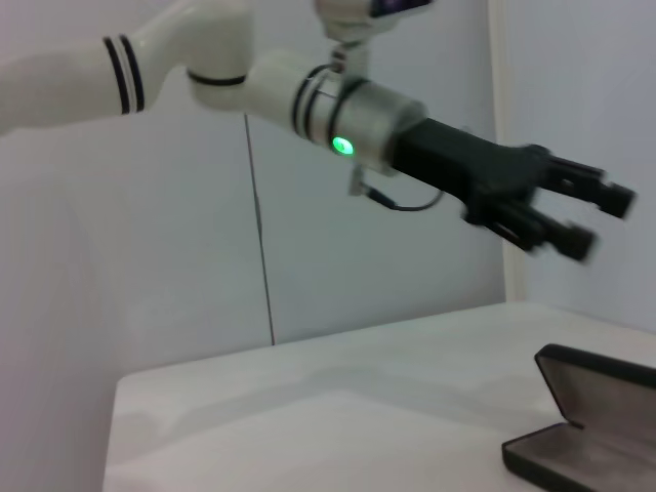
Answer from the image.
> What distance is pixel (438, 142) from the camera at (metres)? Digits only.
0.462
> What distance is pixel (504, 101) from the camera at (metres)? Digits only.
0.938
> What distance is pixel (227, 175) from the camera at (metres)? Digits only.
0.820
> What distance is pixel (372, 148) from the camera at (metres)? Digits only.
0.476
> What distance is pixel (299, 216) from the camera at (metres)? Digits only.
0.862
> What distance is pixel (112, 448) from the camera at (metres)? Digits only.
0.580
